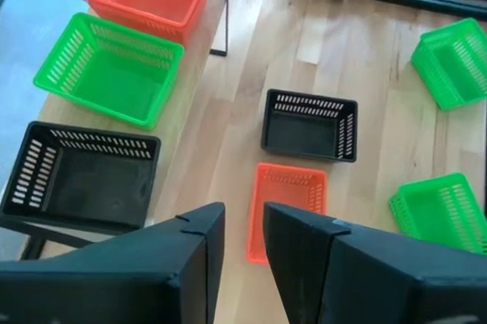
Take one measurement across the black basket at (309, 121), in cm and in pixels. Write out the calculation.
Physical size ≈ 10.9 cm
Edge pixels: (307, 156), (315, 96)
Size in pixels = √((315 - 307)² + (156 - 96)²) = 61 px
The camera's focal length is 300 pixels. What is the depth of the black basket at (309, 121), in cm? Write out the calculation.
Distance = focal length · physical size / size in pixels = 300 · 10.9 / 61 = 53.6 cm
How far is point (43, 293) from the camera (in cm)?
3.6
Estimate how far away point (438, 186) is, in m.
0.491
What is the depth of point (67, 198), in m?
0.370
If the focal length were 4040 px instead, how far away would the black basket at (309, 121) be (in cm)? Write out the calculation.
Distance = focal length · physical size / size in pixels = 4040 · 10.9 / 61 = 721.9 cm
